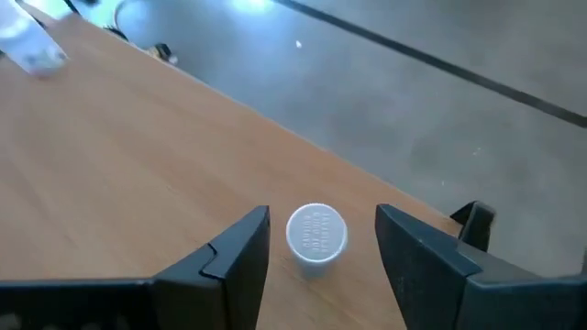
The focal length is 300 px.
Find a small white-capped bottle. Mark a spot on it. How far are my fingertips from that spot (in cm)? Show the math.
Where the fingertips would meet: at (327, 216), depth ~ 10.9 cm
Small white-capped bottle: at (316, 233), depth ~ 13.0 cm
Forward = object depth - fingertip depth = 13.0 - 10.9 = 2.1 cm
Right of the fingertips ~ -0.3 cm
Down from the fingertips ~ 1.1 cm
Distance = sqrt(forward**2 + right**2 + down**2) = sqrt(2.1**2 + (-0.3)**2 + 1.1**2) = 2.4 cm
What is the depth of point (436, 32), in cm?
175.9
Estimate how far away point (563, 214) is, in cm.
121.5
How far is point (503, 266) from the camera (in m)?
0.063
